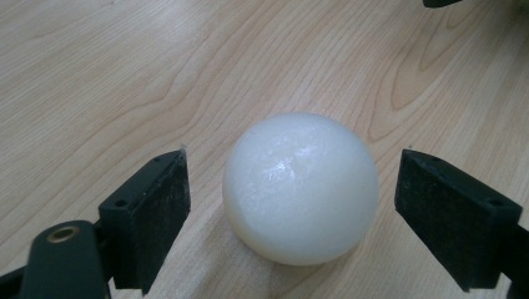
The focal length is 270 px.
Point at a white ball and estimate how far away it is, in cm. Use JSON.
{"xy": [300, 183], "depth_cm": 10.5}
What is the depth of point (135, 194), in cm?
6.8
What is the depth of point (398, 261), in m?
0.127
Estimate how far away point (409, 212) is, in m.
0.089
